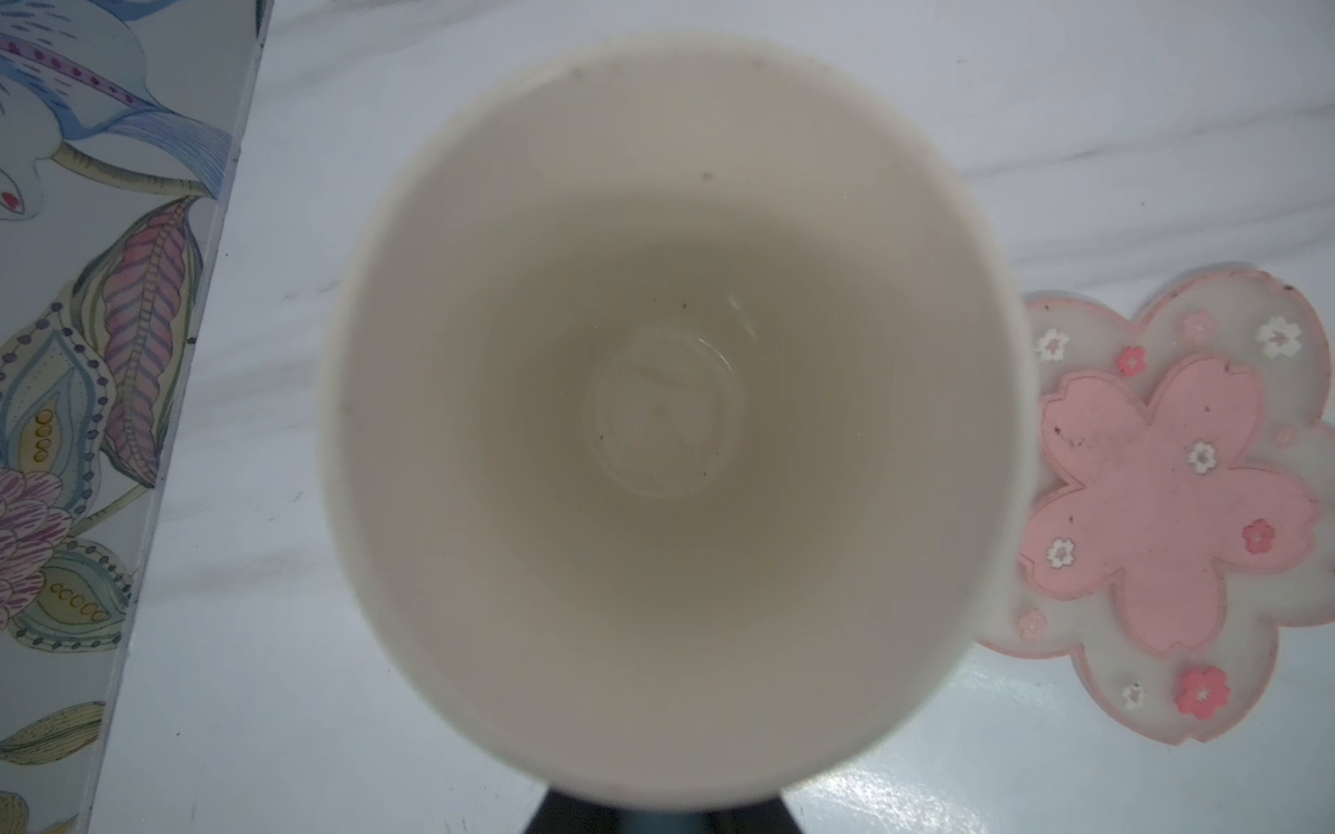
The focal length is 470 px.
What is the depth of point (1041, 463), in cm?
16.7
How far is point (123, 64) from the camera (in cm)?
19.0
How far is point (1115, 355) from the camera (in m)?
0.17
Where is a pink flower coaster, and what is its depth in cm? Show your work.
Location: (1179, 534)
Edges: (1143, 734), (1209, 274)
Size in pixels = sqrt((1209 - 1143)^2 + (734 - 274)^2) = 465 px
Real size ≈ 15.4 cm
Distance = focal length * real size / size in pixels = 470 * 15.4 / 465 = 15.6 cm
